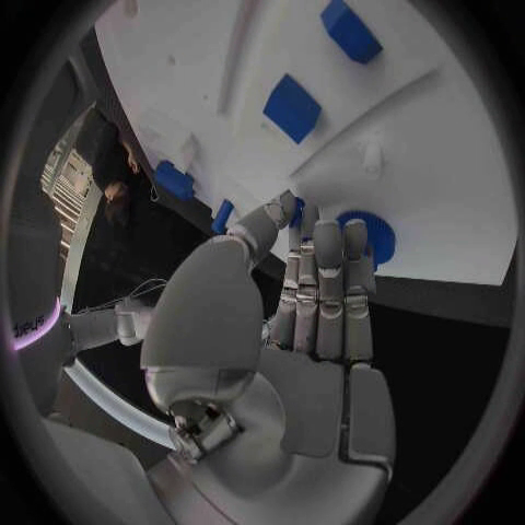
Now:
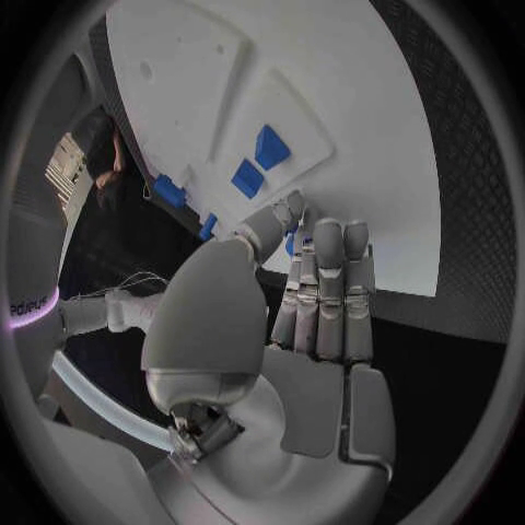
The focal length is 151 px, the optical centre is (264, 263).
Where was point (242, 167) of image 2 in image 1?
[281, 89]
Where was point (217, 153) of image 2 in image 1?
[231, 100]
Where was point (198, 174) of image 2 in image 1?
[205, 146]
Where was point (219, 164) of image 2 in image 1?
[234, 118]
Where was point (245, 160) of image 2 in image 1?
[284, 81]
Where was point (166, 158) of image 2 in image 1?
[164, 133]
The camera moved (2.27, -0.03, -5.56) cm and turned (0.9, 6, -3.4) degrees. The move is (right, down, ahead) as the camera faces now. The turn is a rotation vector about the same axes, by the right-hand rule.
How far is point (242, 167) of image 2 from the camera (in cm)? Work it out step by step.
In image 1: (281, 89)
Lens distortion: too large to triangulate
Depth: about 10.5 cm
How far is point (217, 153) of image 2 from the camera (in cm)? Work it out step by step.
In image 1: (231, 100)
Lens distortion: too large to triangulate
Depth: about 13.2 cm
